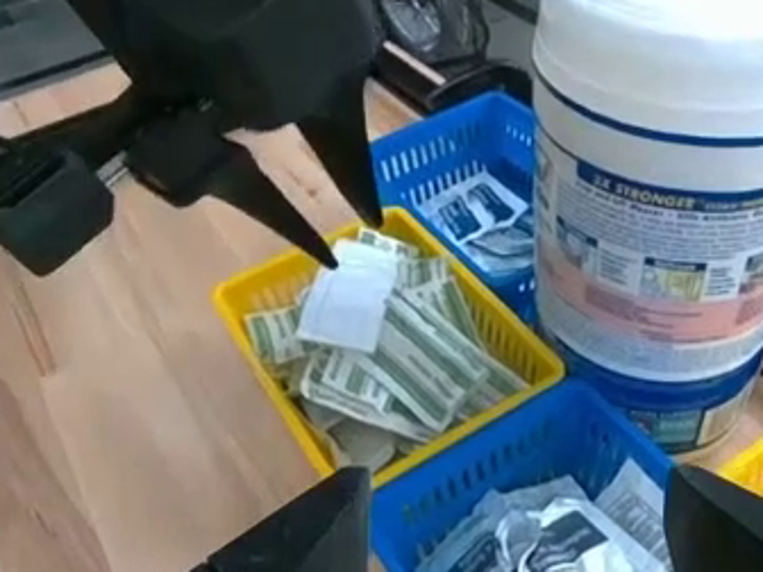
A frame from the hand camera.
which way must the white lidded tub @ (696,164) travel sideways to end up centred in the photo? left
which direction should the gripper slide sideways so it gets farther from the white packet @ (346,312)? right
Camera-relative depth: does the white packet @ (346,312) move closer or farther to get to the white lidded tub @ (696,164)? closer
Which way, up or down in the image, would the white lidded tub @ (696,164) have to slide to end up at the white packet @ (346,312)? down
